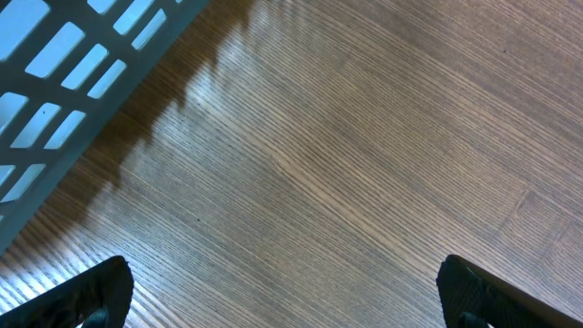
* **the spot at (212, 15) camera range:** 22.9 centimeters
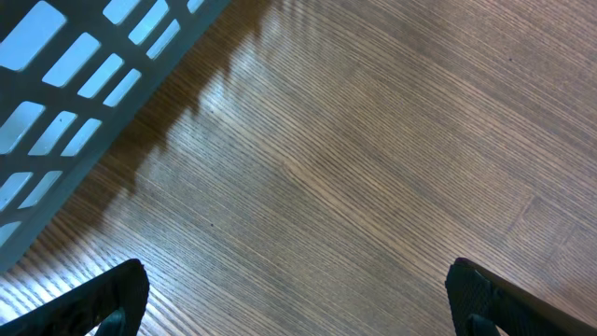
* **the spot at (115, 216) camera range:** 21.9 centimeters
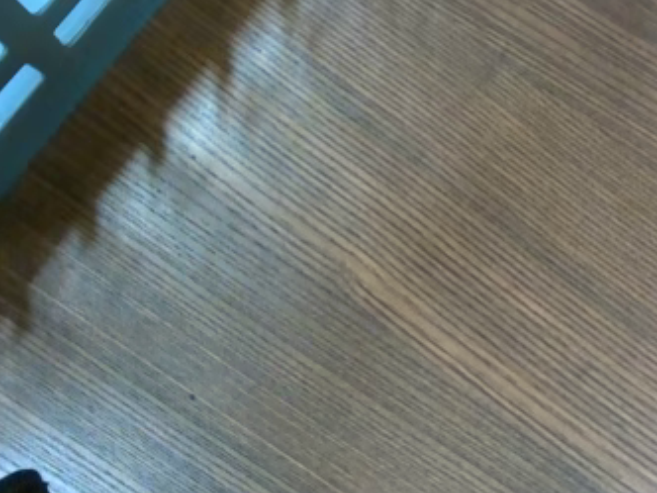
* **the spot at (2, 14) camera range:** 15.5 centimeters
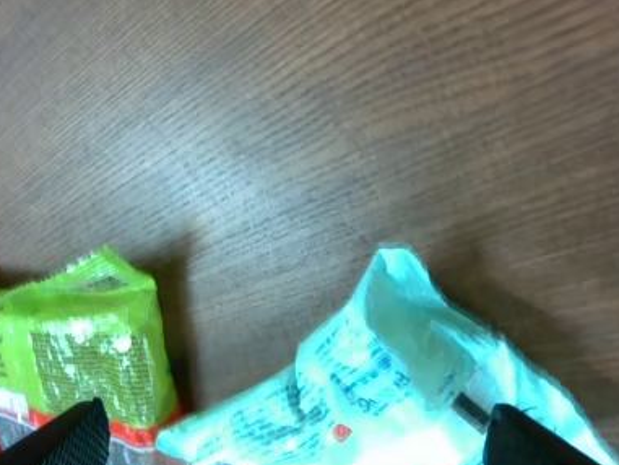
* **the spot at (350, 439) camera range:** 13.3 centimeters
